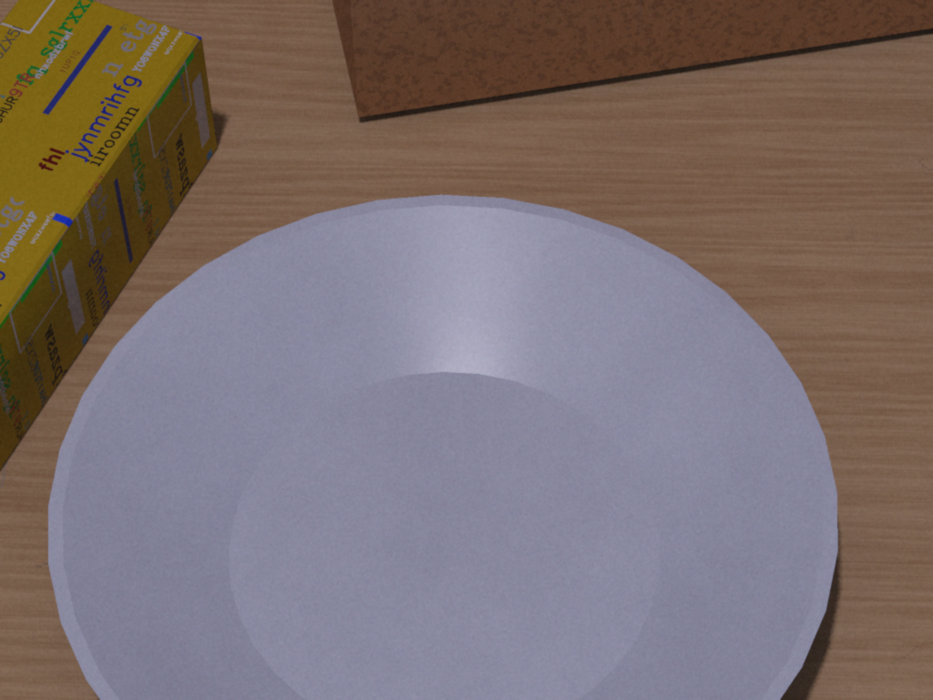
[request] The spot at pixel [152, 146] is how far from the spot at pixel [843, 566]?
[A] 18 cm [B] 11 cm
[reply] A
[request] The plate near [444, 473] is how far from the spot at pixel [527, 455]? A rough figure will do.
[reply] 2 cm
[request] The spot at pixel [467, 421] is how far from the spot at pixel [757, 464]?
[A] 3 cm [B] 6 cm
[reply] B
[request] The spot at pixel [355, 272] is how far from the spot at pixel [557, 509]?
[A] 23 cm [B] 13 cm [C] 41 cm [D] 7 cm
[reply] D
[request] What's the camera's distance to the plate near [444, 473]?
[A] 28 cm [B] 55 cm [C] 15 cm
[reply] B
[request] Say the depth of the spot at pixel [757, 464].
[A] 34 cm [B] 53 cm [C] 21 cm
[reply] B
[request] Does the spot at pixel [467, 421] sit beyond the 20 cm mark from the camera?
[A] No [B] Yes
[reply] B
